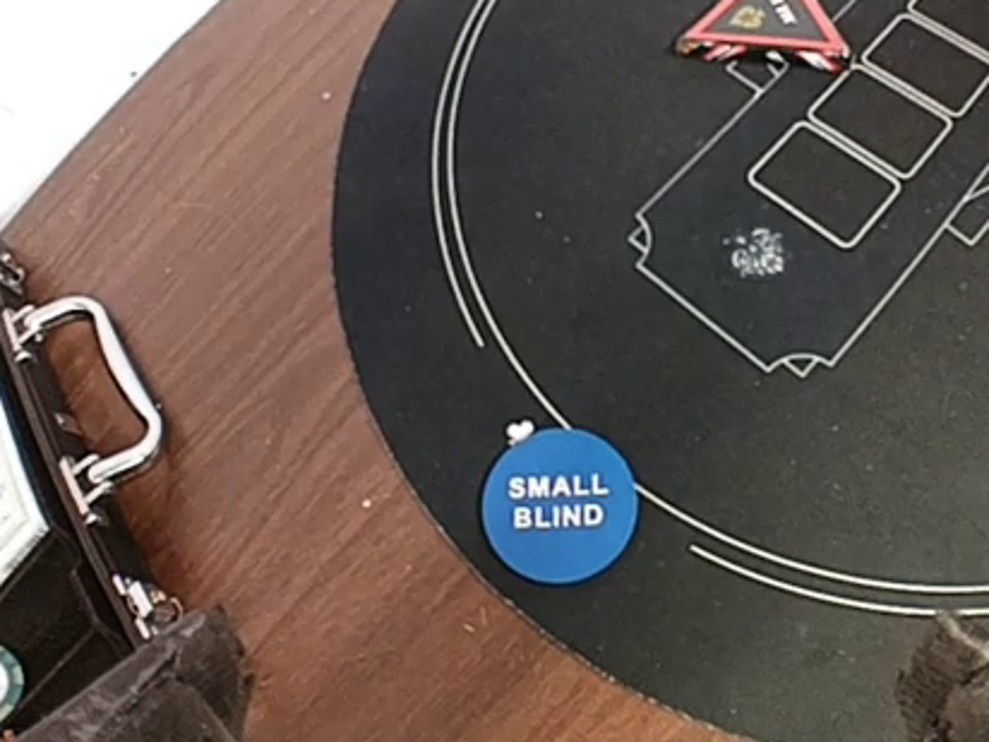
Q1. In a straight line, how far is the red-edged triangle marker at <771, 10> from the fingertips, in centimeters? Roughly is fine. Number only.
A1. 27

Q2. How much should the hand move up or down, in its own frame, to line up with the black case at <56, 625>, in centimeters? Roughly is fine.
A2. down: 15

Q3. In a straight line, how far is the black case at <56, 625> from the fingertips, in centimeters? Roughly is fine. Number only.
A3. 28

